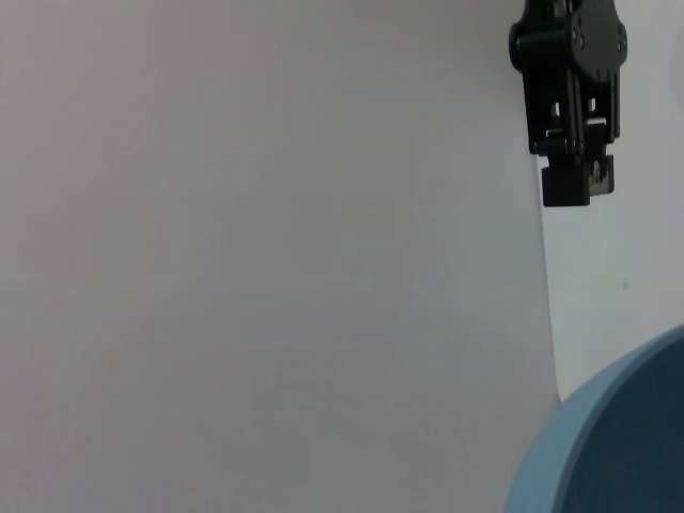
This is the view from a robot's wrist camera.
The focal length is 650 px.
more distant of the point at (x=239, y=371) / the point at (x=19, y=437) = point at (x=239, y=371)
depth of the point at (x=328, y=327) (cm) = 48.9
camera-to-point at (x=170, y=338) distance (cm) = 44.5
closer to viewer the point at (x=75, y=161) vs the point at (x=81, y=382) = point at (x=81, y=382)
